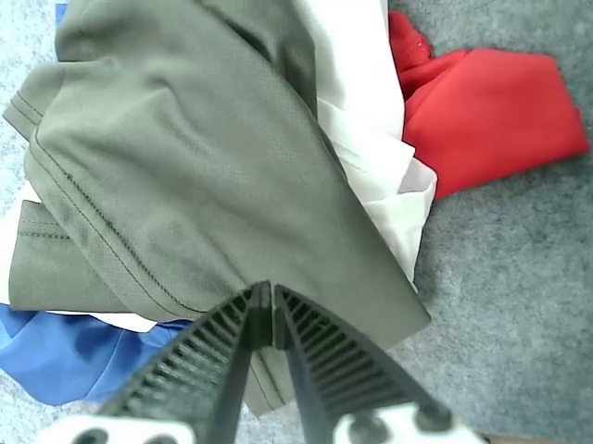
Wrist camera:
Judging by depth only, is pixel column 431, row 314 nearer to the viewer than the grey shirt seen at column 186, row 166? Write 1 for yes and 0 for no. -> 0
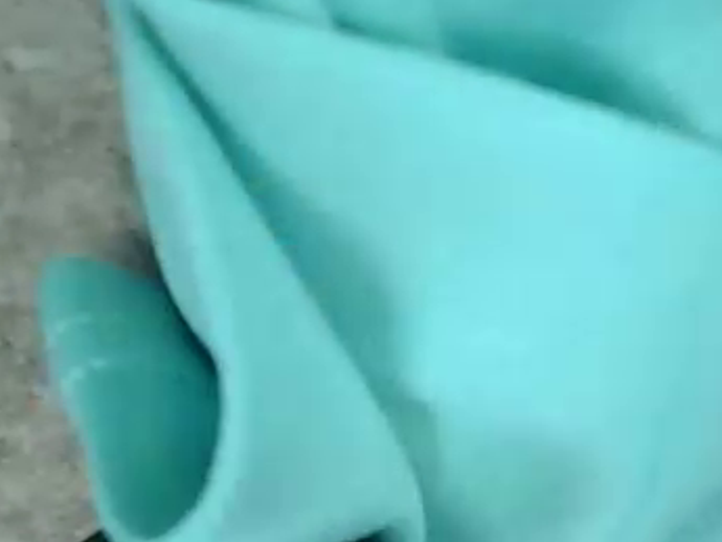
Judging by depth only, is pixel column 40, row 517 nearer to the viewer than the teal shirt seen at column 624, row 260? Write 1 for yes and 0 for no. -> 0
